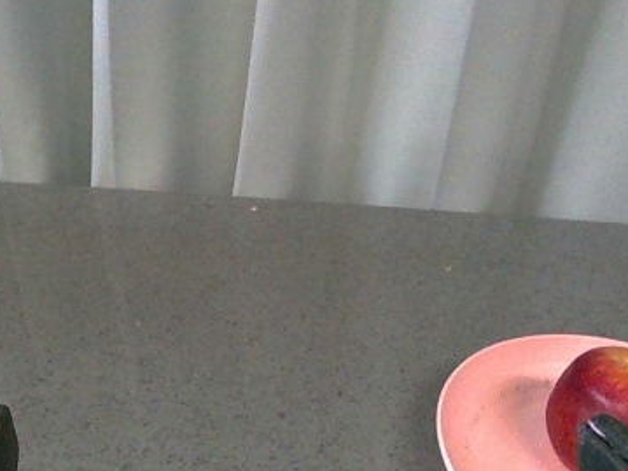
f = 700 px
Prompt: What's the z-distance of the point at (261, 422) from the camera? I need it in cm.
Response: 44.0 cm

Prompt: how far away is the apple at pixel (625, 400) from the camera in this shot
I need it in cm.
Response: 39.2 cm

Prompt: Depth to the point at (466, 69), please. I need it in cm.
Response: 67.2 cm

